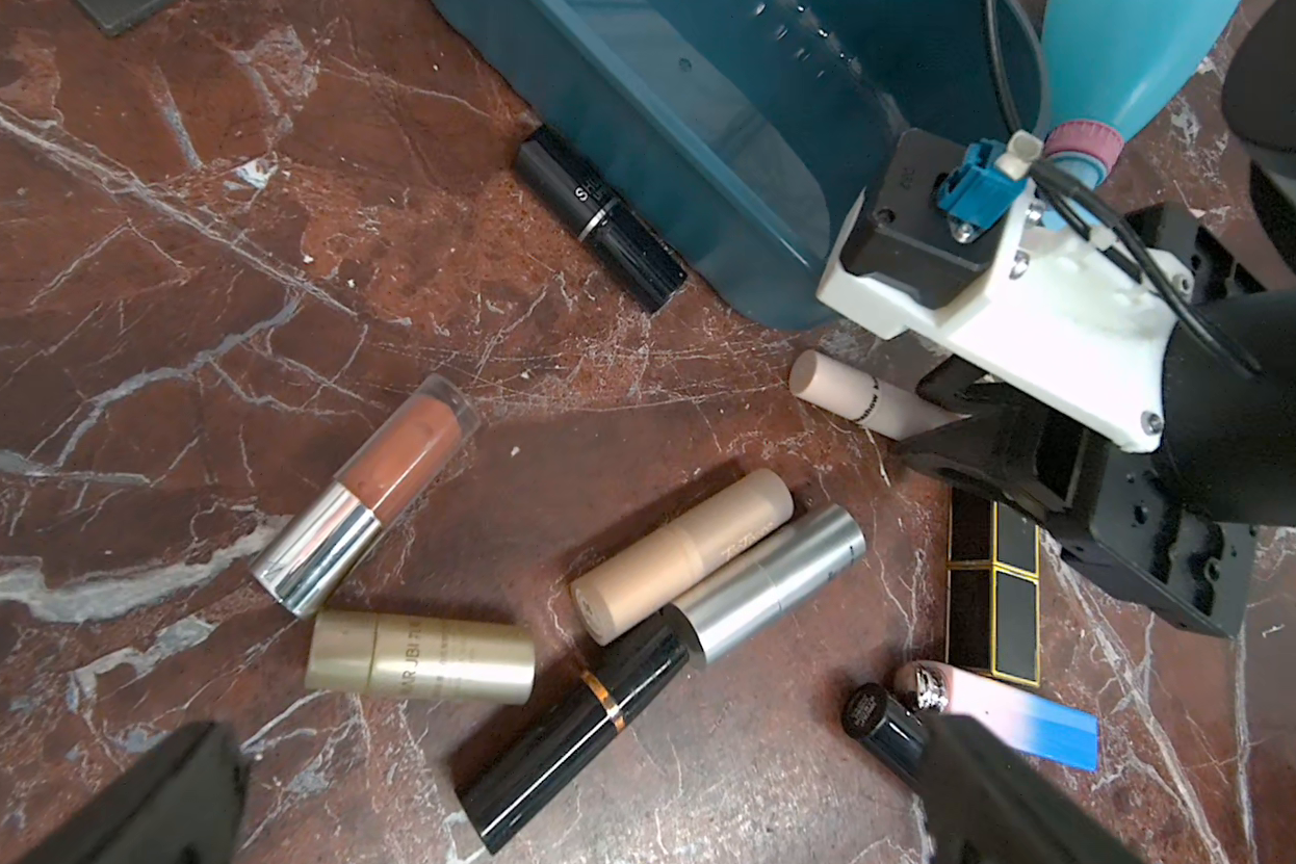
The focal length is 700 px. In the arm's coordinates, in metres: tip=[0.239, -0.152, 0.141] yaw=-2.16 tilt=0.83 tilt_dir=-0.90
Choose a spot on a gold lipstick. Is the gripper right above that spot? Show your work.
Gold lipstick: pixel (420, 655)
Spot straight below the gripper: (445, 674)
Error right in the picture ≈ -0.007 m
Error up in the picture ≈ 0.005 m
Picture right, in the arm's axes = (cos(yaw), sin(yaw)) = (cos(-2.16), sin(-2.16)) = (-0.556, -0.831)
Picture up, in the arm's axes = (-sin(yaw), cos(yaw)) = (0.831, -0.556)
Move = error right · picture right + error up · picture up = -0.007 · (-0.556, -0.831) + 0.005 · (0.831, -0.556) = (0.008, 0.003) m
Target = tip + move = (0.239, -0.152) + (0.008, 0.003) = (0.247, -0.149) m
Distance to move = √(0.008² + 0.003²) = 0.009 m
Lined up (within 0.02 m)? 0.009 < 0.02, so yes
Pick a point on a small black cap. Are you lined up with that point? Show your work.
Small black cap: pixel (872, 709)
Spot straight below the gripper: (445, 674)
Error right in the picture ≈ 0.151 m
Error up in the picture ≈ -0.016 m
Picture right, in the arm's axes = (cos(yaw), sin(yaw)) = (cos(-2.16), sin(-2.16)) = (-0.556, -0.831)
Picture up, in the arm's axes = (-sin(yaw), cos(yaw)) = (0.831, -0.556)
Move = error right · picture right + error up · picture up = 0.151 · (-0.556, -0.831) + (-0.016) · (0.831, -0.556) = (-0.097, -0.117) m
Target = tip + move = (0.239, -0.152) + (-0.097, -0.117) = (0.142, -0.269) m
Distance to move = √((-0.097)² + (-0.117)²) = 0.152 m
Lined up (within 0.02 m)? 0.152 ≥ 0.02, so no
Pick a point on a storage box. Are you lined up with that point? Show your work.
Storage box: pixel (659, 10)
Spot straight below the gripper: (445, 674)
Error right in the picture ≈ 0.082 m
Error up in the picture ≈ 0.247 m
Picture right, in the arm's axes = (cos(yaw), sin(yaw)) = (cos(-2.16), sin(-2.16)) = (-0.556, -0.831)
Picture up, in the arm's axes = (-sin(yaw), cos(yaw)) = (0.831, -0.556)
Move = error right · picture right + error up · picture up = 0.082 · (-0.556, -0.831) + 0.247 · (0.831, -0.556) = (0.160, -0.205) m
Target = tip + move = (0.239, -0.152) + (0.160, -0.205) = (0.399, -0.357) m
Distance to move = √(0.160² + (-0.205)²) = 0.260 m
Lined up (within 0.02 m)? 0.260 ≥ 0.02, so no
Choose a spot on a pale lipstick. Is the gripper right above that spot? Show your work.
Pale lipstick: pixel (862, 390)
Spot straight below the gripper: (445, 674)
Error right in the picture ≈ 0.159 m
Error up in the picture ≈ 0.092 m
Picture right, in the arm's axes = (cos(yaw), sin(yaw)) = (cos(-2.16), sin(-2.16)) = (-0.556, -0.831)
Picture up, in the arm's axes = (-sin(yaw), cos(yaw)) = (0.831, -0.556)
Move = error right · picture right + error up · picture up = 0.159 · (-0.556, -0.831) + 0.092 · (0.831, -0.556) = (-0.012, -0.183) m
Target = tip + move = (0.239, -0.152) + (-0.012, -0.183) = (0.227, -0.335) m
Distance to move = √((-0.012)² + (-0.183)²) = 0.183 m
Lined up (within 0.02 m)? 0.183 ≥ 0.02, so no
